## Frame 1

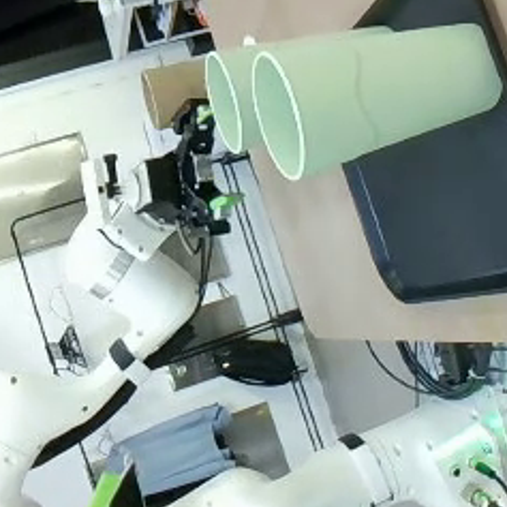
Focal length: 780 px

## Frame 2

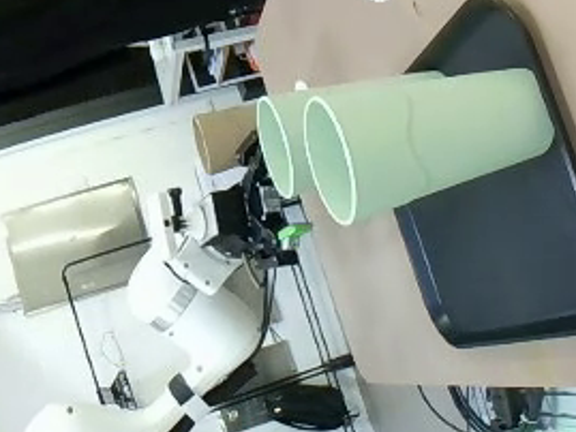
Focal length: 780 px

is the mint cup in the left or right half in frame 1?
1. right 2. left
1.
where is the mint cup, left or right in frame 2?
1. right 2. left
1.
